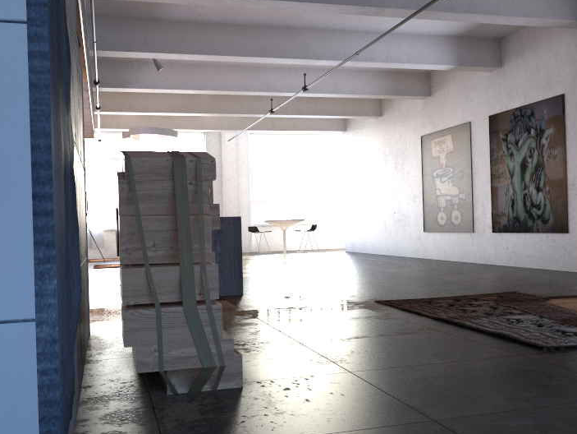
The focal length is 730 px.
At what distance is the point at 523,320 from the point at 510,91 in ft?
24.5

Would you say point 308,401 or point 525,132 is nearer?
point 308,401

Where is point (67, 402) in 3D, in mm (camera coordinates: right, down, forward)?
(-545, 460, 1847)

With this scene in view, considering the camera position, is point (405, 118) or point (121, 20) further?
point (405, 118)

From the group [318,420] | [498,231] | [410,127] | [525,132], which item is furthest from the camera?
[410,127]

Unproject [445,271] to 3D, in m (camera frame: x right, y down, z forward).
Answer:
(2.54, 0.89, 11.64)

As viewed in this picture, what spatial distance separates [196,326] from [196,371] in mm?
357

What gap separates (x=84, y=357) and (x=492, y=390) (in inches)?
99.3

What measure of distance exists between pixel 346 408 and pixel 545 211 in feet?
29.3

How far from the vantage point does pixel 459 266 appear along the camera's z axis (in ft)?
41.7

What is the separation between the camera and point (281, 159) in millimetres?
23534

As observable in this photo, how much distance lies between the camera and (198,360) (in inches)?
140

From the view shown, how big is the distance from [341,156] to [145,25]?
1357 cm

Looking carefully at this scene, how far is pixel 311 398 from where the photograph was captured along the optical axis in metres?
3.52

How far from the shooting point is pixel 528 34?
11668 mm

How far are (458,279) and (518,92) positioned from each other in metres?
3.90

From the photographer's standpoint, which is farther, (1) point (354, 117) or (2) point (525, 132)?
(1) point (354, 117)

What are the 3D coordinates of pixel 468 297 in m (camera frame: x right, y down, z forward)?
(1.89, 0.85, 7.50)

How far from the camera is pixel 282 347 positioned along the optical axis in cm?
503

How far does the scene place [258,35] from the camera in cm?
1147

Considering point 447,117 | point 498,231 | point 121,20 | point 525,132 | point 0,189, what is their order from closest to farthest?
point 0,189, point 121,20, point 525,132, point 498,231, point 447,117

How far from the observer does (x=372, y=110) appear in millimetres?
18078

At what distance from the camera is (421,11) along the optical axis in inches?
328
